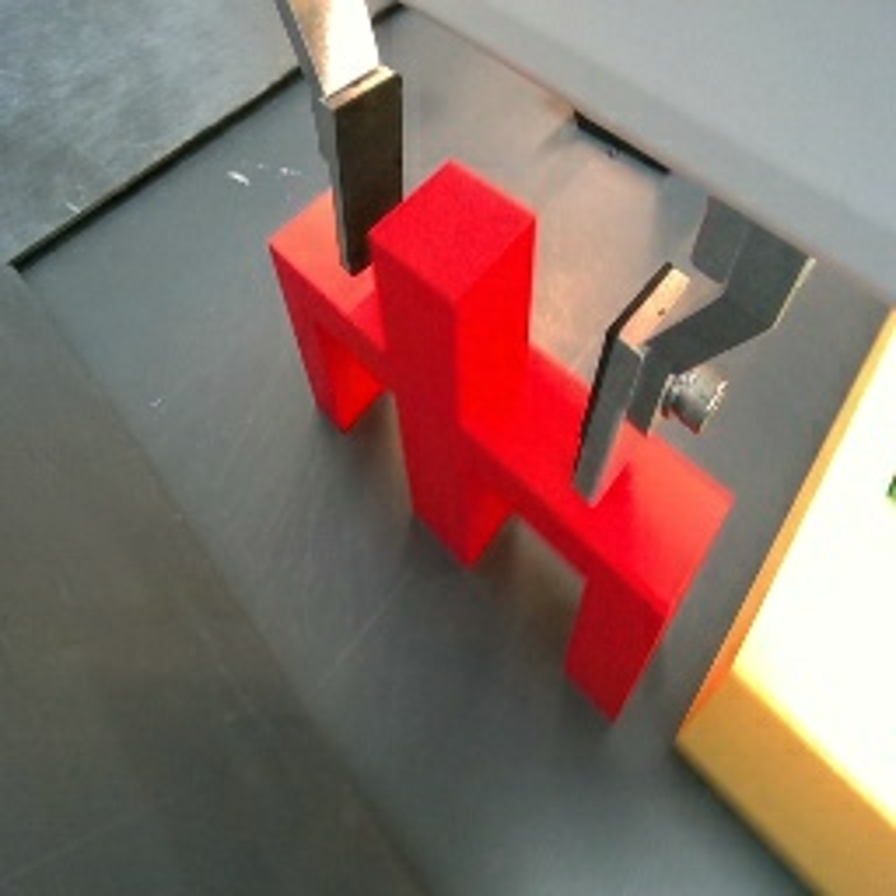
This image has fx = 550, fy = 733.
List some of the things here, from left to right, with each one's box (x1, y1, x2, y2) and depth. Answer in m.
red plastic block: [273, 164, 732, 718], 0.132 m
yellow box: [676, 318, 896, 896], 0.122 m

